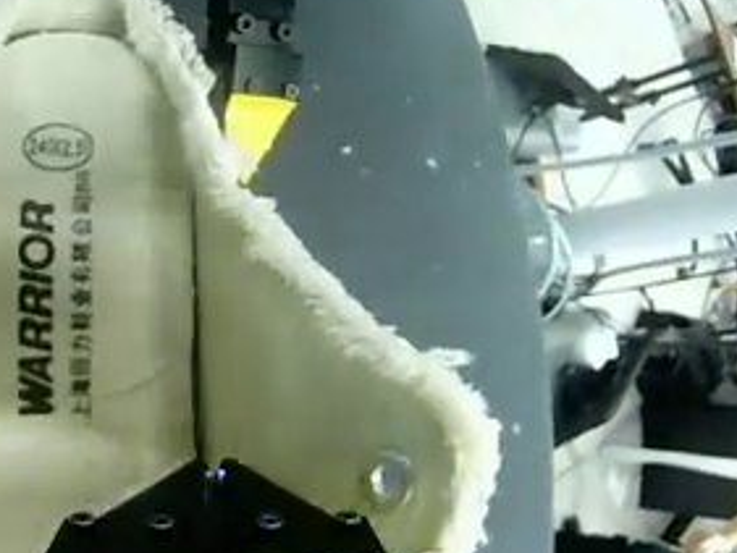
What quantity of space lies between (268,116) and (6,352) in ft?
0.294

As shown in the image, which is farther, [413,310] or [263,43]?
[413,310]

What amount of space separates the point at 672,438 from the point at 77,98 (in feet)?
7.034

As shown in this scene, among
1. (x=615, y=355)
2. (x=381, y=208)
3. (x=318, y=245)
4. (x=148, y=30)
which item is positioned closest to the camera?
(x=148, y=30)

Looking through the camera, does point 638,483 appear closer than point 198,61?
No

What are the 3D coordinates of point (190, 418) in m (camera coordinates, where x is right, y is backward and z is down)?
(-0.043, -0.130, 0.036)

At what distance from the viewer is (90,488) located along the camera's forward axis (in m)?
0.115

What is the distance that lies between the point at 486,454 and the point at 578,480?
183.1 centimetres

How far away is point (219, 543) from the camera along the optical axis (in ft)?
0.259

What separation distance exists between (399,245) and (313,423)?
4.98 inches

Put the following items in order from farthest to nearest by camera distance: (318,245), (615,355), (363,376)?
(615,355), (318,245), (363,376)

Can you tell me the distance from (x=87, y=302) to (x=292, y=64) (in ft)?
0.272

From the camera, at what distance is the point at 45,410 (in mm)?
111

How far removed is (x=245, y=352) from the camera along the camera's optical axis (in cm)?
11.3

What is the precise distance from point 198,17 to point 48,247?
0.352ft

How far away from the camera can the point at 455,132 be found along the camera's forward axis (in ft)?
0.827

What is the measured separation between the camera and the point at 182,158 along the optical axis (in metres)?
0.126

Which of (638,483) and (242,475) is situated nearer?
(242,475)

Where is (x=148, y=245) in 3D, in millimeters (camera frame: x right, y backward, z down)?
(-52, -124, -8)

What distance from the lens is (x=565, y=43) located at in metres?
2.015

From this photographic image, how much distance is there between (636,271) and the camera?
3.199 feet

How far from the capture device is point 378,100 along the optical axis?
0.223m

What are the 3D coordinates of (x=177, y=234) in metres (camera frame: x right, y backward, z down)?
(-0.046, -0.128, -0.010)
